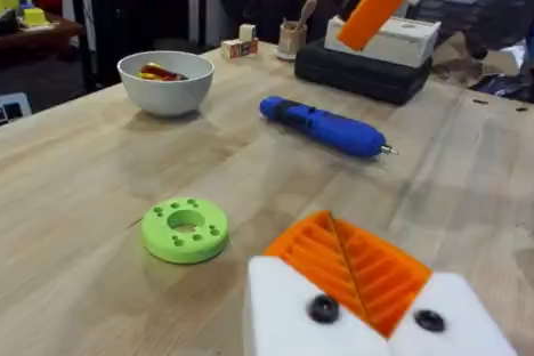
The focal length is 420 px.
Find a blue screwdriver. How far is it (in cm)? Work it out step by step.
Pixel: (336, 130)
Edges: (260, 108), (396, 150)
Size in the image = √((396 − 260)² + (150 − 108)²) = 142 px
Real size ≈ 21.8 cm
Depth = focal length × real size / size in the image = 420 × 21.8 / 142 = 64.5 cm
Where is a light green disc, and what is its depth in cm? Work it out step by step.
Pixel: (185, 221)
Edges: (142, 230), (227, 230)
Size in the image = 227 − 142 = 85 px
Real size ≈ 8.5 cm
Depth = focal length × real size / size in the image = 420 × 8.5 / 85 = 42.0 cm
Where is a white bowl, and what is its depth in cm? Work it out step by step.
Pixel: (168, 98)
Edges: (123, 83), (210, 83)
Size in the image = 210 − 123 = 87 px
Real size ≈ 13.0 cm
Depth = focal length × real size / size in the image = 420 × 13.0 / 87 = 62.8 cm
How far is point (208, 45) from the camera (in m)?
2.565
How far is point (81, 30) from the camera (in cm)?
149.8
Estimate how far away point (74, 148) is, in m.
0.575
